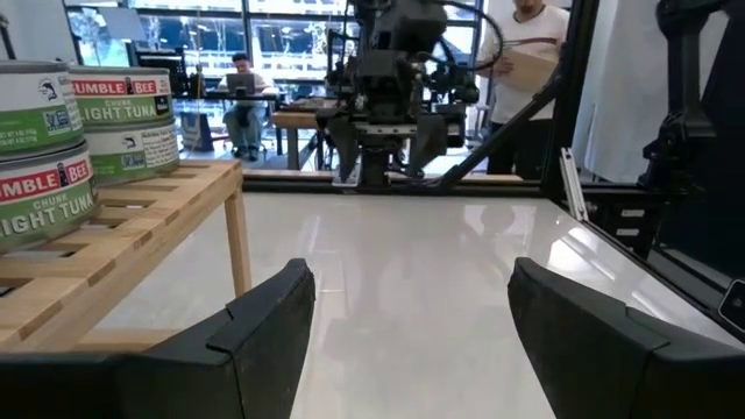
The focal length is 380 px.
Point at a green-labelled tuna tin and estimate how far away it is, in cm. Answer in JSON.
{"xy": [40, 114], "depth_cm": 15.8}
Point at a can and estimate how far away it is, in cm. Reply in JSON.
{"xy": [122, 94], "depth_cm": 23.3}
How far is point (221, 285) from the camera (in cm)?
43.1
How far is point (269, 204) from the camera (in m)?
0.662
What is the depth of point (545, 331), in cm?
8.6
